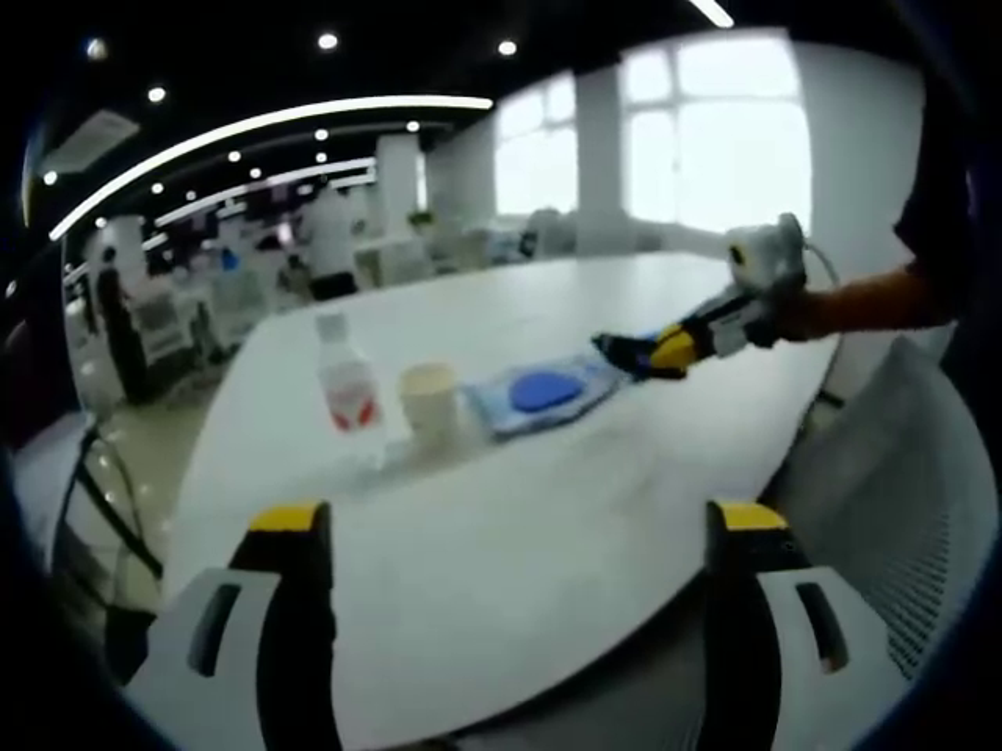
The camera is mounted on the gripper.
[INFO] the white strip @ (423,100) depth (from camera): 345 cm.
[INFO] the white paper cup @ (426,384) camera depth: 35 cm.
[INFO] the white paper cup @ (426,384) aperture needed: 6 cm.
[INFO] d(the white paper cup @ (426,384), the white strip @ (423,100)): 502 cm.
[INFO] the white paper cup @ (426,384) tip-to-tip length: 10 cm.
